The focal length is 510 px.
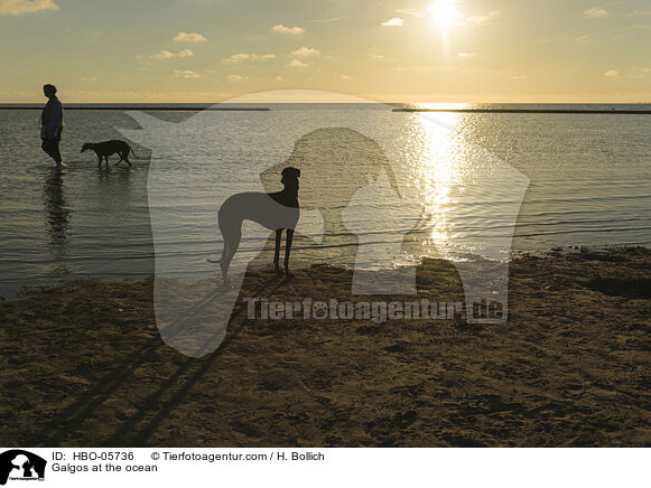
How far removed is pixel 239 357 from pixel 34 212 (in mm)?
11130

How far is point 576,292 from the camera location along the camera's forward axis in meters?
8.14

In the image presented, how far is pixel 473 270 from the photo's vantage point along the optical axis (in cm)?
950

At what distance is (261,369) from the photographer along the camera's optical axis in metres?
5.39

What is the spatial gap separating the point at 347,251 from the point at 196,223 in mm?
4534

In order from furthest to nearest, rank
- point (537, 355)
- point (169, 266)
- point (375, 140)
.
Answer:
point (375, 140) → point (169, 266) → point (537, 355)

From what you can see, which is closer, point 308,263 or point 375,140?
point 308,263

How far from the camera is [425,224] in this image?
14075 mm

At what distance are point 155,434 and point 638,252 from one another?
35.1 feet

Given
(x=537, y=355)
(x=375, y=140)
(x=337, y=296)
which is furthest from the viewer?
(x=375, y=140)

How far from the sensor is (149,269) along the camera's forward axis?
30.5ft

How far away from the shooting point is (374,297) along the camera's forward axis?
7.91 meters

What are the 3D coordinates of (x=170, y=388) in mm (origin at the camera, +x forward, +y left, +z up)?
(4947, 1510, -1417)

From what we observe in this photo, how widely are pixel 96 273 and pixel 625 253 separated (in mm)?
10616

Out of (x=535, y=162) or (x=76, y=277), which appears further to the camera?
(x=535, y=162)

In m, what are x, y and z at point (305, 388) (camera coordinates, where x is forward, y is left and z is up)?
(5.00, 0.20, -1.43)

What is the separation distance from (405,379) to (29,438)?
11.1 ft

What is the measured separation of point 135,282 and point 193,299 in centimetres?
145

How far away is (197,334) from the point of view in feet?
20.7

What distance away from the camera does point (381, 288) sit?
27.3ft

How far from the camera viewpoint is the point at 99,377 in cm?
512

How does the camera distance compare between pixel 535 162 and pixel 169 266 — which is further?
pixel 535 162

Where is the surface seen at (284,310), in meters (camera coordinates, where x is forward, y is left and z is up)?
(7.22, 0.59, -0.95)
